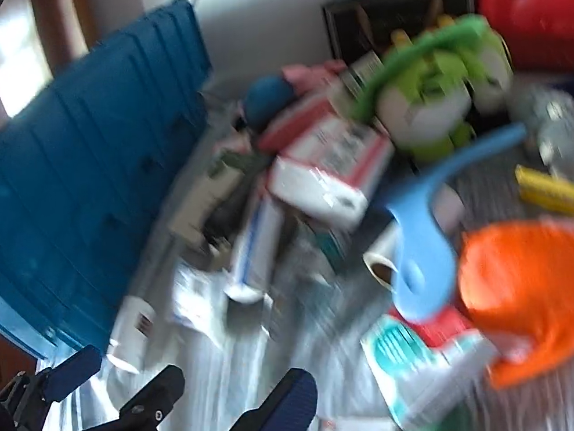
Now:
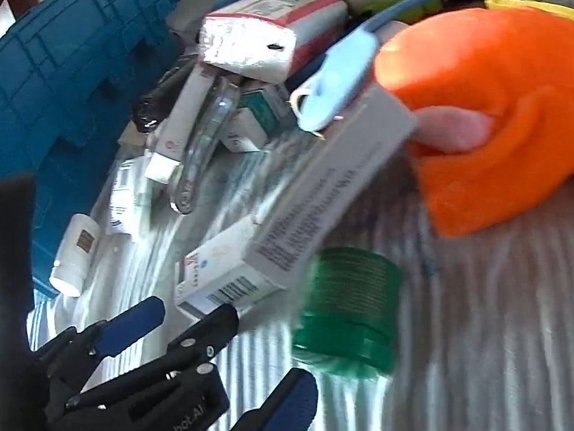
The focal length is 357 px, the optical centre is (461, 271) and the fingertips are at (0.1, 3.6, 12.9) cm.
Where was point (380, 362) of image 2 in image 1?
out of view
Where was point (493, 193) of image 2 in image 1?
[529, 374]
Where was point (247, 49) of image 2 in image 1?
[320, 198]
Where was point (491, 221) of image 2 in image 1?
[523, 380]
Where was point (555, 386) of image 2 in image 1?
out of view
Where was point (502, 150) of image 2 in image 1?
[538, 358]
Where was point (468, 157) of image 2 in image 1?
[520, 363]
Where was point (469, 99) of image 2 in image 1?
[521, 326]
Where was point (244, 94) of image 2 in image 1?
[315, 235]
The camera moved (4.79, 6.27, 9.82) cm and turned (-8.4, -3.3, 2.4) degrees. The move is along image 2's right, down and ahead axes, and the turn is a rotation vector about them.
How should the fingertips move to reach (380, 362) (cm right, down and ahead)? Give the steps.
Match in image 1: out of view, so can't triangulate
Depth by eye: about 12.4 cm
Right of the camera: about -2.9 cm
Down from the camera: about 3.3 cm
Offset = (right, down, depth) - fingertips = (-2.9, 3.3, 12.4) - (0.1, 3.6, 12.9) = (-3.0, -0.3, -0.5) cm
Would closing now pinch that exact spot? maybe
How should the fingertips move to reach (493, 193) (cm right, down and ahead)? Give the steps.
Match in image 1: (529, 374)
Lens distortion: small
With the camera's turn undone = (529, 374) rotated by (8.4, 3.3, -2.4) degrees = (551, 317)
Disparity in y = 317 - 193 = 124 px
Pixels from centre = 317 - 271 = 46 px
Depth = (focal length * move down - pixels from centre * move ahead) / disparity = (357 * 6.27 - 46 * 9.82) / 124 = (2238.39 - 451.72) / 124 = 1786.67 / 124 = 14.4 cm
Right of the camera = (x - centre x) * depth / focal length = (493 - 461) * 14.4 / 357 = 1.3 cm
Down from the camera = (y - centre y) * depth / focal length = (193 - 271) * 14.4 / 357 = -3.1 cm
Offset = (right, down, depth) - fingertips = (1.3, -3.1, 14.4) - (0.1, 3.6, 12.9) = (1.2, -6.7, 1.5) cm
Would closing now pinch that exact spot? no
